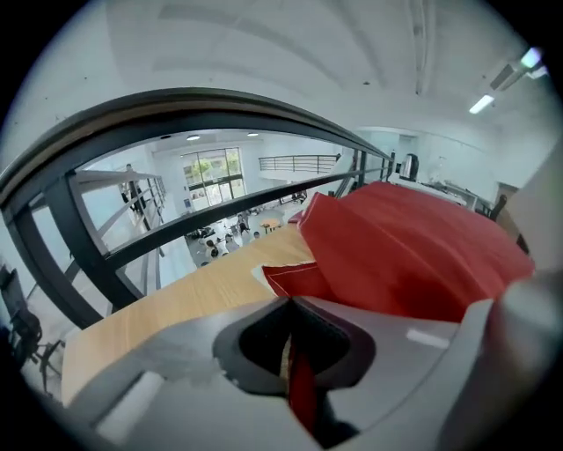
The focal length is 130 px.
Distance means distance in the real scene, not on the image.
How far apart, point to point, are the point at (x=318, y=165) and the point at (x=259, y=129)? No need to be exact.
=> 625 cm.
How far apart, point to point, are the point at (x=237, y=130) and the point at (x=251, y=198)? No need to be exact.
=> 16 cm.
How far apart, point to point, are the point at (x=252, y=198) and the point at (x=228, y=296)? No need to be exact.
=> 25 cm.
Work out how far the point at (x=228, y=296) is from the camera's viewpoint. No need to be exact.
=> 13 cm.
